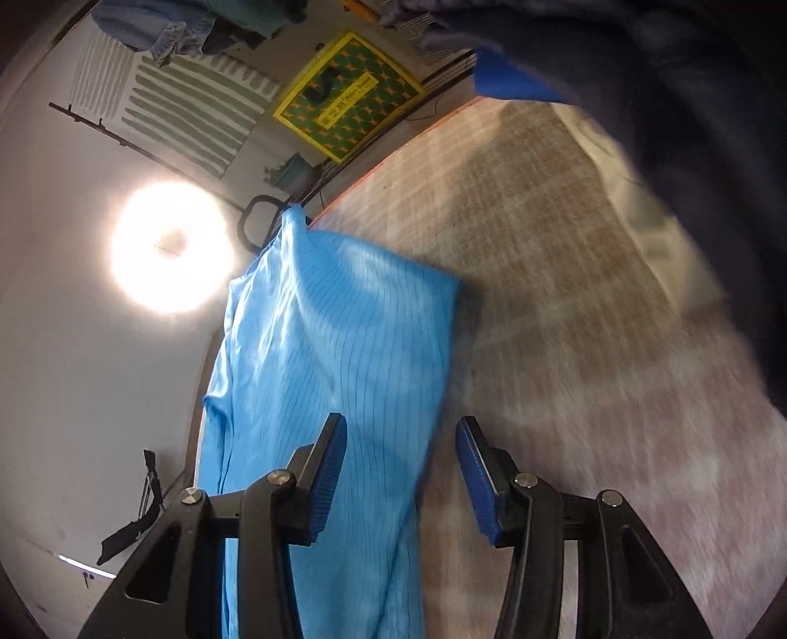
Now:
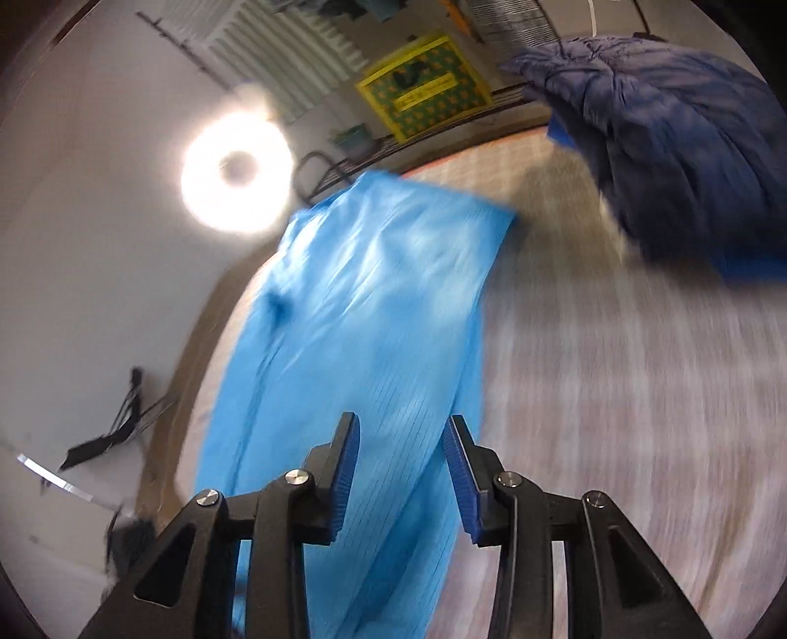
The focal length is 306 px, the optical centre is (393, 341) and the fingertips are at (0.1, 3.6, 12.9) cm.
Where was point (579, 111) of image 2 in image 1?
[517, 6]
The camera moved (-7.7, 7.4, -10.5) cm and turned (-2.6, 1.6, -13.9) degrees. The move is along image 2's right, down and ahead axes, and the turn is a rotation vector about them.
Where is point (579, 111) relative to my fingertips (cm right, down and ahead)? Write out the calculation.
In image 1: (517, 6)
Lens distortion: too large to triangulate
Depth ≈ 13.4 cm
Right of the camera ≈ 12.8 cm
Down from the camera ≈ -15.8 cm
From the fingertips = (right, down, depth) - fingertips = (12.8, -15.8, 13.4) - (0.1, 3.6, 12.9) = (12.7, -19.4, 0.5) cm
Is that point where the fingertips would close? no
